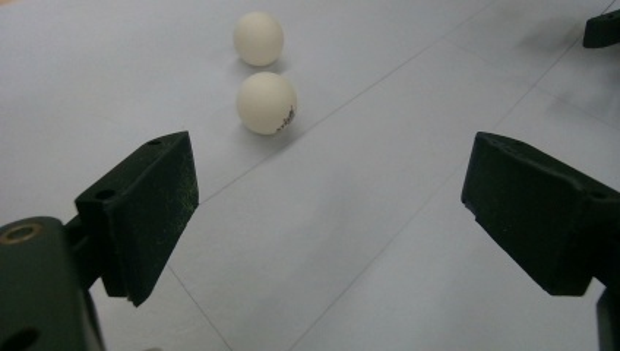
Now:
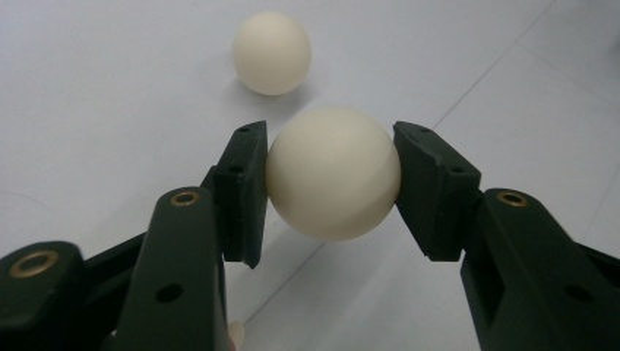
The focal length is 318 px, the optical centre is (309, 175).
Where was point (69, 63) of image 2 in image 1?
[133, 52]
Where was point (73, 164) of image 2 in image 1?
[134, 102]
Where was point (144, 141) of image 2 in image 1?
[177, 91]
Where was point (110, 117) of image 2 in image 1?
[157, 79]
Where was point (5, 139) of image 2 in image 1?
[95, 90]
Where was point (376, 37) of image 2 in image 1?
[336, 35]
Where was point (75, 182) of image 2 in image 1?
[134, 111]
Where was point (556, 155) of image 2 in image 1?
[462, 103]
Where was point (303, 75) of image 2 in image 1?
[278, 50]
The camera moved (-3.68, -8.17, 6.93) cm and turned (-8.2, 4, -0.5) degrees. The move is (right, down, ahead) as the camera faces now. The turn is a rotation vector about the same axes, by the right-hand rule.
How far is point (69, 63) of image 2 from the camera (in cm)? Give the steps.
Match in image 1: (133, 52)
Lens distortion: small
With the camera's turn undone = (133, 52) rotated by (8.2, -4, 0.5) degrees = (90, -13)
Disparity in y = -13 − 63 = -76 px
Pixels from centre = -13 − 175 = -188 px
Depth = (focal length × move down − pixels from centre × move ahead) ÷ disparity = (318 × (-8.17) − (-188) × 6.93) ÷ (-76) = (-2598.06 − (-1302.84)) ÷ (-76) = -1295.22 ÷ (-76) = 17.0 cm
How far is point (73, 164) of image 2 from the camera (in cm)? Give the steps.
Match in image 1: (134, 102)
Lens distortion: small
With the camera's turn undone = (134, 102) rotated by (8.2, -4, 0.5) degrees = (96, 46)
Disparity in y = 46 − 164 = -118 px
Pixels from centre = 46 − 175 = -129 px
Depth = (focal length × move down − pixels from centre × move ahead) ÷ disparity = (318 × (-8.17) − (-129) × 6.93) ÷ (-118) = (-2598.06 − (-893.97)) ÷ (-118) = -1704.09 ÷ (-118) = 14.4 cm
